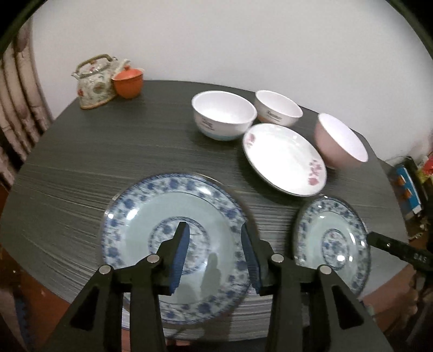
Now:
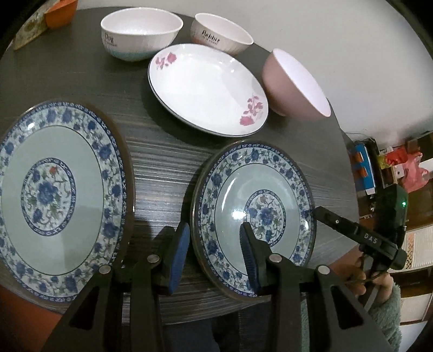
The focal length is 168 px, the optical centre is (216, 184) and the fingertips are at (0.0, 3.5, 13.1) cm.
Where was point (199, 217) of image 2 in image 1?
[298, 251]
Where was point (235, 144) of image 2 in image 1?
[310, 201]
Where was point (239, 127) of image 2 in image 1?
[309, 187]
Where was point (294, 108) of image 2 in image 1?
[341, 162]
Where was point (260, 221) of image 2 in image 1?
[332, 251]
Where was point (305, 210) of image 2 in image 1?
[361, 239]
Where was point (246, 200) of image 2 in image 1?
[321, 237]
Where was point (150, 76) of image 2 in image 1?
[247, 155]
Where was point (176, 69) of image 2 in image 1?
[258, 146]
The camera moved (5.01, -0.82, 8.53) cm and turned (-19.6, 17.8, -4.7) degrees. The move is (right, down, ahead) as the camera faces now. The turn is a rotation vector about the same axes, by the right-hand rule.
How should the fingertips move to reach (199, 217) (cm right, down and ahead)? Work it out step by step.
In image 1: (298, 251)
Lens distortion: too large to triangulate
Estimated depth ≈ 14.2 cm
Right of the camera = (x - centre x) * depth / focal length = (199 - 216) * 14.2 / 168 = -1.4 cm
Down from the camera = (y - centre y) * depth / focal length = (217 - 184) * 14.2 / 168 = 2.8 cm
From the fingertips = (right, down, depth) - fingertips = (-1.4, 2.8, 14.2) - (0.0, 3.5, 13.1) = (-1.4, -0.7, 1.1) cm
Between the fingers? maybe
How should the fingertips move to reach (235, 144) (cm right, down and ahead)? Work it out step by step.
In image 1: (310, 201)
Lens distortion: too large to triangulate
Estimated depth ≈ 17.6 cm
Right of the camera = (x - centre x) * depth / focal length = (235 - 216) * 17.6 / 168 = 2.0 cm
Down from the camera = (y - centre y) * depth / focal length = (144 - 184) * 17.6 / 168 = -4.2 cm
From the fingertips = (right, down, depth) - fingertips = (2.0, -4.2, 17.6) - (0.0, 3.5, 13.1) = (2.0, -7.7, 4.5) cm
Between the fingers? no
